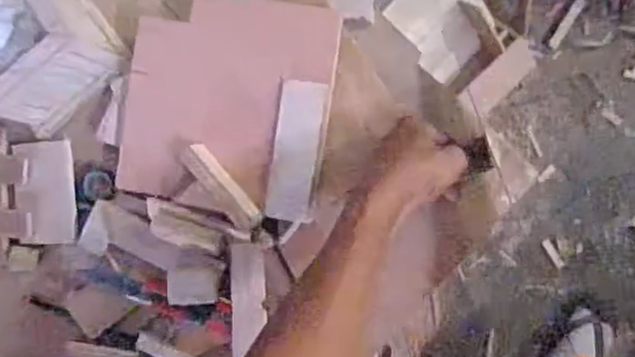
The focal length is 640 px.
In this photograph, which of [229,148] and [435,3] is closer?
[229,148]

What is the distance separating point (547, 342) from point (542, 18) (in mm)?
652

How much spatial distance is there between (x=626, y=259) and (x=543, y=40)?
483mm

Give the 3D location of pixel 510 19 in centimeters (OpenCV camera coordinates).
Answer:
(38.9, -32.0, 127.6)

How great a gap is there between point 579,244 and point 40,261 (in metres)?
1.026

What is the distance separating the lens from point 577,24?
1284mm

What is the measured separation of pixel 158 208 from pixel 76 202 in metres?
0.095

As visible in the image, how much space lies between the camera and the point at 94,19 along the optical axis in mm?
626

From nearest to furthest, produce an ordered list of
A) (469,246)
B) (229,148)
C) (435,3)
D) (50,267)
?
(229,148), (50,267), (435,3), (469,246)

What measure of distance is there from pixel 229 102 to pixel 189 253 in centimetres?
13.8

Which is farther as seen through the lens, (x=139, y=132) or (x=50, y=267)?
(x=50, y=267)

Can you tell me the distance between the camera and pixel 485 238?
1314mm

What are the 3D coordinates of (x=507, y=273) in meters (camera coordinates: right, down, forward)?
(0.397, 0.199, 1.303)

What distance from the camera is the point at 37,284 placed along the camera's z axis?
0.651 meters

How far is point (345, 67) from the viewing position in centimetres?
57.4

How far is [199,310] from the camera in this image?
59.1 centimetres

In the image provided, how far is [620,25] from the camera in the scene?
1.278 meters

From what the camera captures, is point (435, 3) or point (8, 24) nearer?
point (8, 24)

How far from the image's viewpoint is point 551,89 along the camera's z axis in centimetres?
130.8

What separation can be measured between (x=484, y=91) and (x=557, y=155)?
0.733ft

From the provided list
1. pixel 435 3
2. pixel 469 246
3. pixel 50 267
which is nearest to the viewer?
pixel 50 267

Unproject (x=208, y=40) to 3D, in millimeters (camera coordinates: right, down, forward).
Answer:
(-94, -121, 587)

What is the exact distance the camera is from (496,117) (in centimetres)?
129.0
